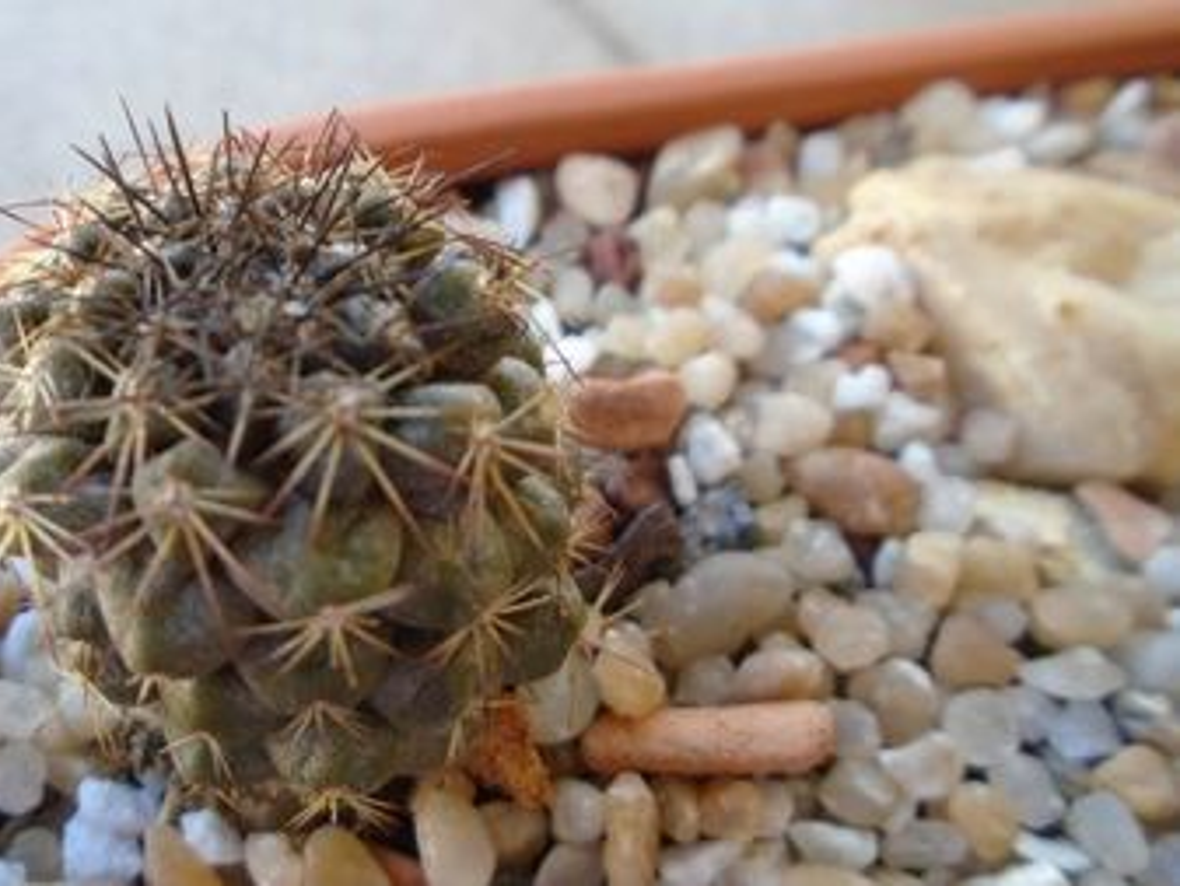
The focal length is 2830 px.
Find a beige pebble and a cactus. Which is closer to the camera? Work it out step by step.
Beige pebble: pixel (716, 740), depth ≈ 19.3 cm
Cactus: pixel (274, 464), depth ≈ 16.2 cm
Depths: 16.2 < 19.3
Closer to the camera: cactus
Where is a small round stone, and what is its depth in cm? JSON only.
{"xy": [859, 492], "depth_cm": 21.2}
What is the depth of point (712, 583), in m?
0.203
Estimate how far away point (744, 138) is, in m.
0.239
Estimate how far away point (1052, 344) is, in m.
0.218
